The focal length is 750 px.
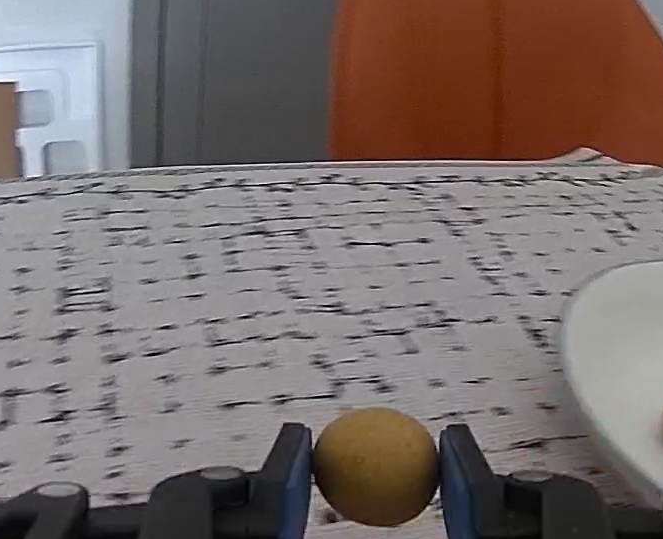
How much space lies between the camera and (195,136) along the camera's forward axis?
1705 millimetres

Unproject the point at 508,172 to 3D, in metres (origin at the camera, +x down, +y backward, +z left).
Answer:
(-0.071, -0.533, -0.129)

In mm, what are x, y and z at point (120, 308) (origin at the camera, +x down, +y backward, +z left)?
(18, -339, 99)

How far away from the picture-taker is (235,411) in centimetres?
28.2

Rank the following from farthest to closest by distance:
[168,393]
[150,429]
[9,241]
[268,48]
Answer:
[268,48], [9,241], [168,393], [150,429]

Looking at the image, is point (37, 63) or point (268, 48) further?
point (268, 48)

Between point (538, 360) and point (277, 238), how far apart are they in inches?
6.18

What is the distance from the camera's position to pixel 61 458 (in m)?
0.251

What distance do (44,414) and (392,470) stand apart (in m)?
0.183

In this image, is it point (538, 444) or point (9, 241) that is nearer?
point (538, 444)

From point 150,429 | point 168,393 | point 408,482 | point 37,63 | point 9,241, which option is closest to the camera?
point 408,482

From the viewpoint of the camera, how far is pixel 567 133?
85.4cm

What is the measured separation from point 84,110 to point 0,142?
204 mm

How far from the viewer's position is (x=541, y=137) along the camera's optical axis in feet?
2.792

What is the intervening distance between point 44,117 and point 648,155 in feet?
4.190

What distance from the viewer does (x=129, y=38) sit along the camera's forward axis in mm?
1552

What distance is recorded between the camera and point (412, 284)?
382 mm

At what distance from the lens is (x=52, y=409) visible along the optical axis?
0.894 ft

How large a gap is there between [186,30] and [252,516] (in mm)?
1614

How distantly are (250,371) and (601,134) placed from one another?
2.244ft

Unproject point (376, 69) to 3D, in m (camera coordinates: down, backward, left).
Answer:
(-0.190, -0.691, -0.042)

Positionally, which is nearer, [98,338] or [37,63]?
[98,338]

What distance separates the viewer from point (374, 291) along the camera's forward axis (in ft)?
1.221
